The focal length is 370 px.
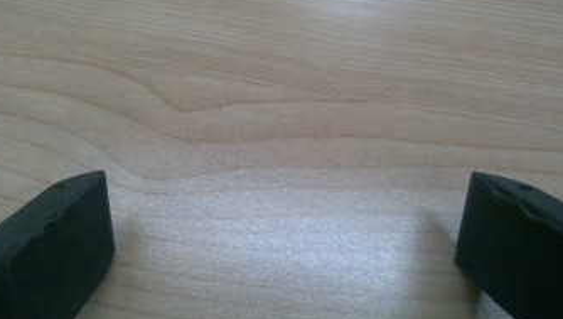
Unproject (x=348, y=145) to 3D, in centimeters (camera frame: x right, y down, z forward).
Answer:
(2.0, -0.4, 11.7)

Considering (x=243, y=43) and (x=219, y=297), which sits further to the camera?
(x=243, y=43)

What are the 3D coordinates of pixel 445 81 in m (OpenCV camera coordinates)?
(0.056, -0.027, 0.131)

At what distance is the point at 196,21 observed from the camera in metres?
0.14

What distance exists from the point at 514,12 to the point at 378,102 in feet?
0.23

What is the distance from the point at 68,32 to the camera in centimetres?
13.0

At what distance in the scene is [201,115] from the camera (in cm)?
11.8

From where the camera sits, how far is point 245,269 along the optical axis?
9.7 centimetres

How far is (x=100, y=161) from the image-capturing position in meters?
0.11

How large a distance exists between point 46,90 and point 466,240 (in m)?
0.13

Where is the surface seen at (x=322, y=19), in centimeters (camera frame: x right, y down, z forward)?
(1.5, -5.3, 14.0)

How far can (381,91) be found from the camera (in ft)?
0.42

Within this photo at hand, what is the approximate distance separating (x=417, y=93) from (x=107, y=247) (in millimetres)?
106

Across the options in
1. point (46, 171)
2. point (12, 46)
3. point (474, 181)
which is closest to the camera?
point (474, 181)

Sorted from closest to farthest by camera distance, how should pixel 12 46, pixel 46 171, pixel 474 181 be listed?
pixel 474 181
pixel 46 171
pixel 12 46

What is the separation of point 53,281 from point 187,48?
0.09 metres

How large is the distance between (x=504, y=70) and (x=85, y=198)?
0.457 feet

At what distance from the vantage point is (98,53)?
0.13 metres

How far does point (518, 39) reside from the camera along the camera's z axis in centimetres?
14.1

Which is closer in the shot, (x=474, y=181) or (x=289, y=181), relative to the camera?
(x=474, y=181)

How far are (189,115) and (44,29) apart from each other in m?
0.07

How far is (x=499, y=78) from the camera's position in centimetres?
13.3

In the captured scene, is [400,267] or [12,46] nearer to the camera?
[400,267]
